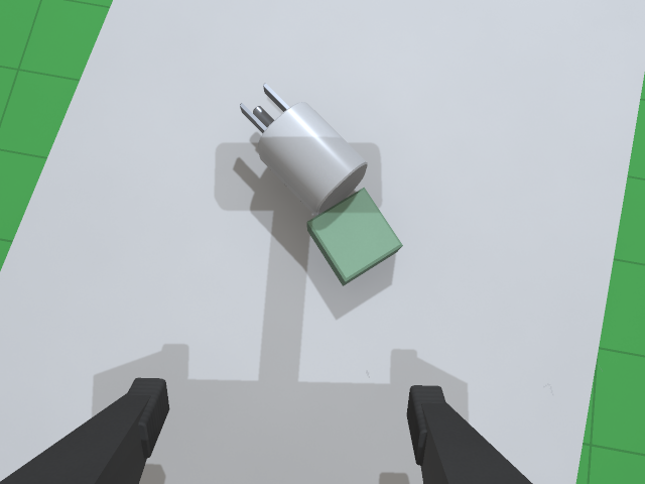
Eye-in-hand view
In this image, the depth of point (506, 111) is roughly 0.227m.
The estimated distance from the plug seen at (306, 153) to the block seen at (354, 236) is 0.037m.
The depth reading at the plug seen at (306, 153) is 0.187m.
